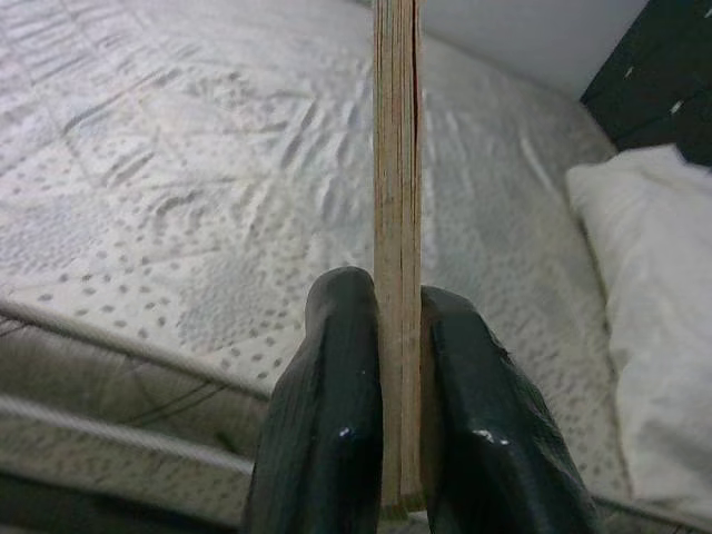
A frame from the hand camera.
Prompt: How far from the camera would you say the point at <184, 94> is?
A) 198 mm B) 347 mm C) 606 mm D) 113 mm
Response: C

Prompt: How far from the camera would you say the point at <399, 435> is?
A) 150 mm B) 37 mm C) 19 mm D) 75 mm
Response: D

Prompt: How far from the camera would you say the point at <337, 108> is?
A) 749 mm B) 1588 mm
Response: A

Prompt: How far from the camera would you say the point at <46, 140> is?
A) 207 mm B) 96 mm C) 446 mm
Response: C

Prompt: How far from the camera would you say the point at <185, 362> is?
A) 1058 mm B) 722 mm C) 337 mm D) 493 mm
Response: C

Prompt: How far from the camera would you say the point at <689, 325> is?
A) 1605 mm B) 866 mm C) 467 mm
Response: C

